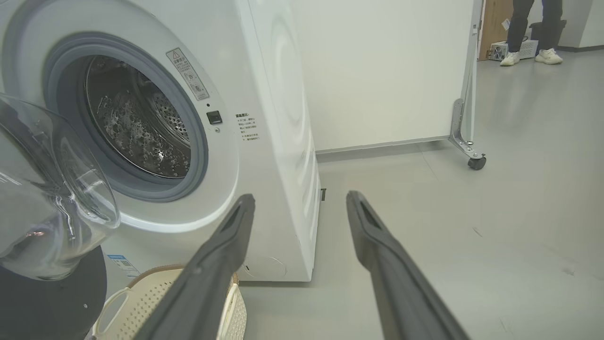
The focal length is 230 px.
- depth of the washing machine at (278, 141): 403mm
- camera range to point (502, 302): 476mm
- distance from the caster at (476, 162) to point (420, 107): 293mm
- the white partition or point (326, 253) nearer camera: Point (326, 253)
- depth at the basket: 549mm
